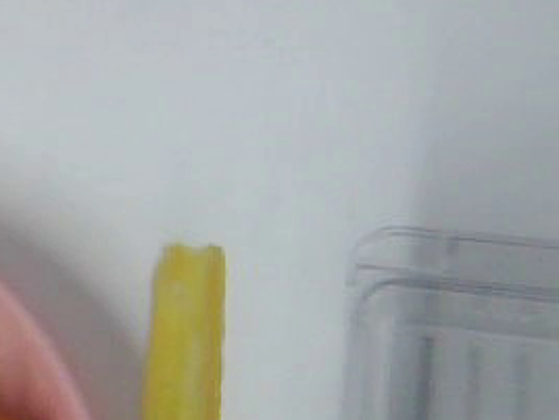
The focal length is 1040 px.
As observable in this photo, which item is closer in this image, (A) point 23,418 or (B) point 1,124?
(A) point 23,418

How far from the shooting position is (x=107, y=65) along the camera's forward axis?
304mm

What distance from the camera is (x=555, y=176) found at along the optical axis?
28.2 cm

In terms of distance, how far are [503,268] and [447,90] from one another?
4.9 cm

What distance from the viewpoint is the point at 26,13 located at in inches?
12.19

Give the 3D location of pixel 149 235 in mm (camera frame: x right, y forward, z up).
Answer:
(-37, 293, -7)

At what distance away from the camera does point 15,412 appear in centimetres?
28.3

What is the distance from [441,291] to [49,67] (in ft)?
0.424

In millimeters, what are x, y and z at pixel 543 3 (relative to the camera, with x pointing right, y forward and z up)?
(67, 290, 53)

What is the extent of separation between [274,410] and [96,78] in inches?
4.27

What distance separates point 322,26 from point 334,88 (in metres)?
0.018

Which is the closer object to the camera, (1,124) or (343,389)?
(343,389)

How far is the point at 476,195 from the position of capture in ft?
0.931

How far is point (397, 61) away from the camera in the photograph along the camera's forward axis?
29.3 centimetres

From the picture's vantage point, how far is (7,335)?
0.281m

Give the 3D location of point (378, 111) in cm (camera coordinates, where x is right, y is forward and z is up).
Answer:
(2.6, 29.1, 2.6)

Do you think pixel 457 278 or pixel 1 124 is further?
pixel 1 124

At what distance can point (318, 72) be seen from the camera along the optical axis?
29.5cm

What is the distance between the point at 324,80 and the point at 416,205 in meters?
0.043

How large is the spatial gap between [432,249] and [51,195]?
0.355 ft

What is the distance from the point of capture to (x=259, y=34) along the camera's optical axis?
0.980 feet
